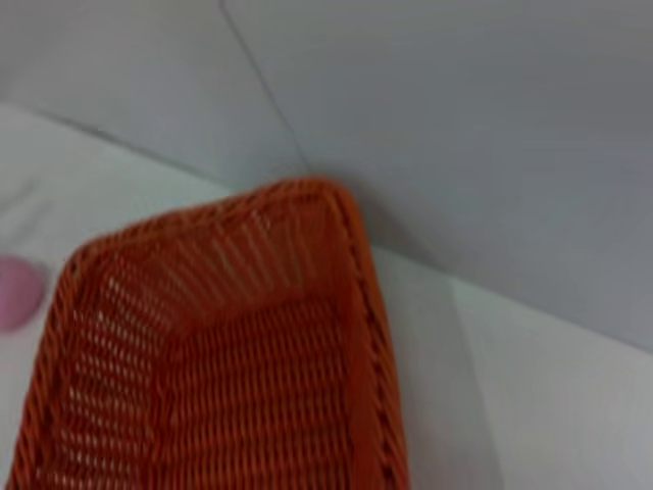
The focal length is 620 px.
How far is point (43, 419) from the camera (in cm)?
35.9
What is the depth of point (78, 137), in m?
0.656
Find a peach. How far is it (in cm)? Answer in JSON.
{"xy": [15, 291], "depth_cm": 51.0}
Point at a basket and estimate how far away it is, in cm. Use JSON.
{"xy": [255, 357], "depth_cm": 43.5}
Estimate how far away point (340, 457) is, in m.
0.375
